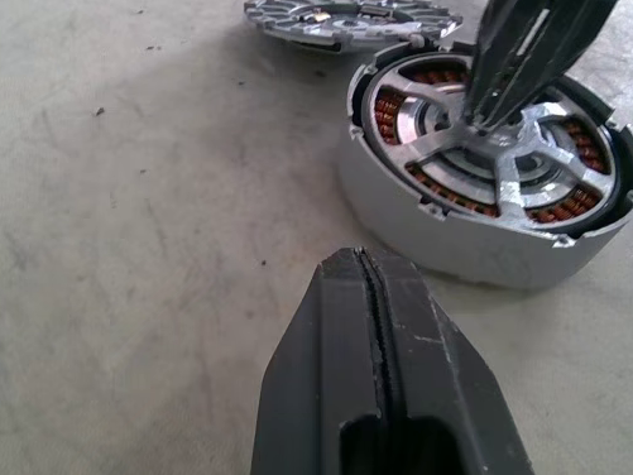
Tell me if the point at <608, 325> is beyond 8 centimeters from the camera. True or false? True.
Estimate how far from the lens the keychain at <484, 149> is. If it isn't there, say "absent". absent
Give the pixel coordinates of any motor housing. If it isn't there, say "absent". <489, 174>
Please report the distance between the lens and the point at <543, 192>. Looks like 14.1 centimeters.
